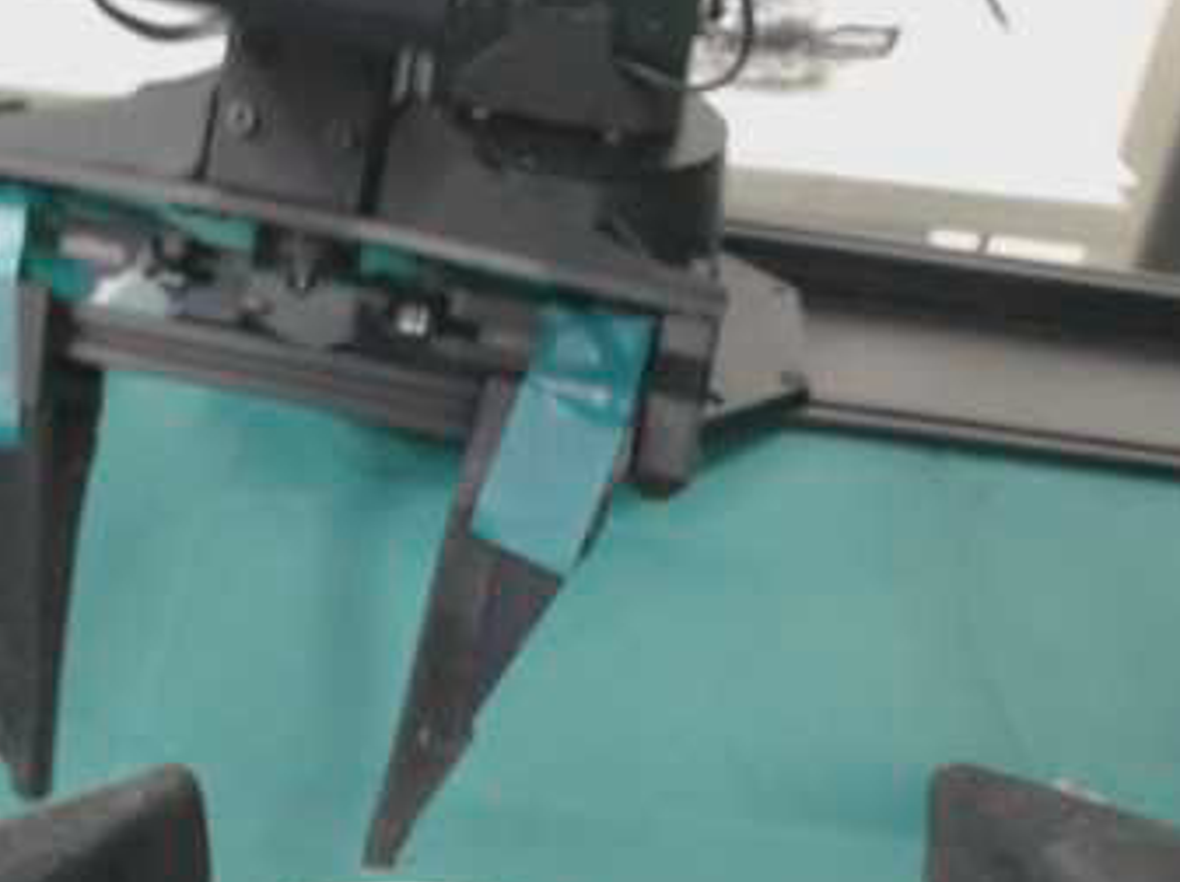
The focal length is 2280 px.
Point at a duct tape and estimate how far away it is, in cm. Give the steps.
Pixel: (568, 425)
Edges: (524, 559), (606, 313)
Apparent size = sqrt((606 - 524)**2 + (559 - 313)**2) = 259 px
True size ~ 3.8 cm
Depth = focal length * true size / apparent size = 2280 * 3.8 / 259 = 33.5 cm
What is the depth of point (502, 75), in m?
0.797
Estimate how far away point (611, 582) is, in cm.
71.3
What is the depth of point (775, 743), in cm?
64.2
